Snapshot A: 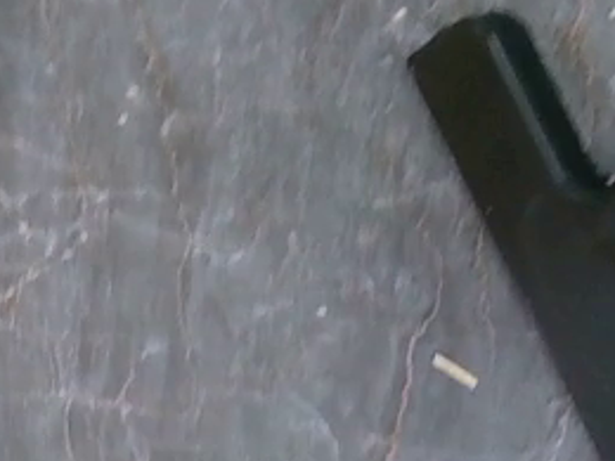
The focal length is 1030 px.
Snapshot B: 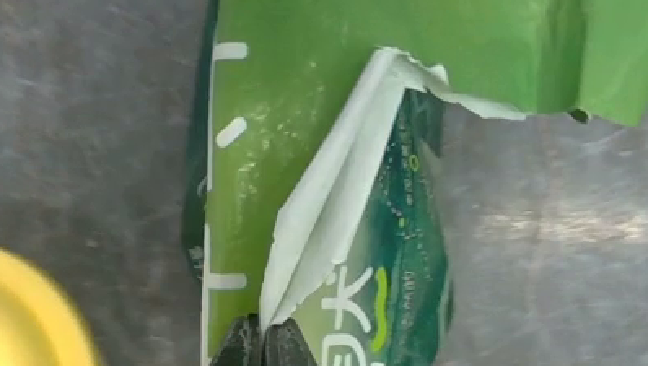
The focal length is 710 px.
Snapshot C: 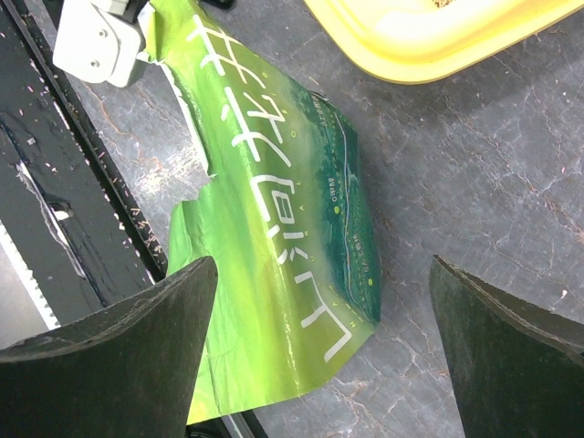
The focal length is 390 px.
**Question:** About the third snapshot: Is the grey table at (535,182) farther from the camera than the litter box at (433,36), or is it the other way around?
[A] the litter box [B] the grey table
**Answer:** [B]

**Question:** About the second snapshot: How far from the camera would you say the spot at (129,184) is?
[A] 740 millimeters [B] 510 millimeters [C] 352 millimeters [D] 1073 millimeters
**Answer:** [C]

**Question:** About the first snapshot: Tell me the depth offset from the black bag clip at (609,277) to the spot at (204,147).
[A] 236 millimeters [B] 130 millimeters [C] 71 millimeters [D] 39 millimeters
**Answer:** [D]

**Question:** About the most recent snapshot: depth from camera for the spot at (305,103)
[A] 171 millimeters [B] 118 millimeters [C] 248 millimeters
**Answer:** [C]

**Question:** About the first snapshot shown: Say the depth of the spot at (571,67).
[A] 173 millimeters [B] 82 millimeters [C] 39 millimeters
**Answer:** [A]

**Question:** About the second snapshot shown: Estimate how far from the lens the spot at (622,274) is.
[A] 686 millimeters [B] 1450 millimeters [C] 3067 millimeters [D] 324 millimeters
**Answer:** [D]

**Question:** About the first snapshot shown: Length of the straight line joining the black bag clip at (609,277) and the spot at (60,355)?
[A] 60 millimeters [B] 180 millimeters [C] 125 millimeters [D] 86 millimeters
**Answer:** [C]

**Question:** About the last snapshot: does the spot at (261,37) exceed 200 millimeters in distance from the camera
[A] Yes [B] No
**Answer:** [A]

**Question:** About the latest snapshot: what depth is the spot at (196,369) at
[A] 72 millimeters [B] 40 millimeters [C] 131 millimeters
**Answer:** [C]

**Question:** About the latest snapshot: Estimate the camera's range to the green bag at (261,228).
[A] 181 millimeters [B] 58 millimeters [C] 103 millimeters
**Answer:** [A]

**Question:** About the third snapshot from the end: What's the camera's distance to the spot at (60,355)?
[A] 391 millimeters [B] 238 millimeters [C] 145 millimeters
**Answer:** [B]

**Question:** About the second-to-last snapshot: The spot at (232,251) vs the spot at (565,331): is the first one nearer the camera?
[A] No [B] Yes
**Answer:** [B]

